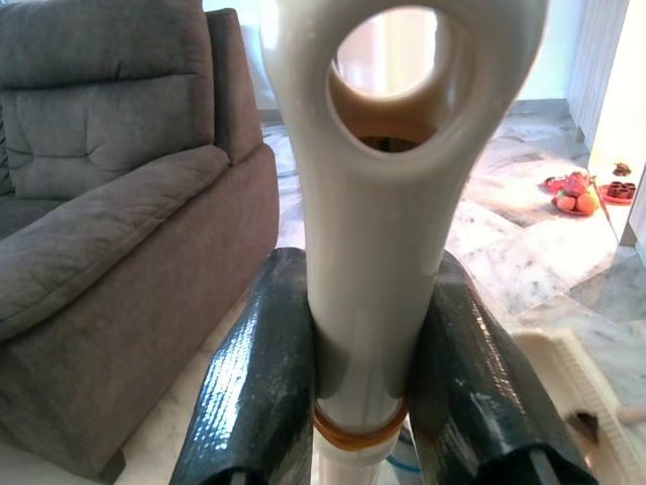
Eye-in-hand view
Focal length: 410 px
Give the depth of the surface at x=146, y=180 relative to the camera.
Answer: Relative to the camera, the surface at x=146, y=180 sits at a depth of 89.3 cm.
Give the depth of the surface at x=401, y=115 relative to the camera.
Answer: Relative to the camera, the surface at x=401, y=115 sits at a depth of 6.9 cm.
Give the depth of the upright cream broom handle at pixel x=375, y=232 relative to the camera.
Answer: Relative to the camera, the upright cream broom handle at pixel x=375, y=232 sits at a depth of 5.8 cm.
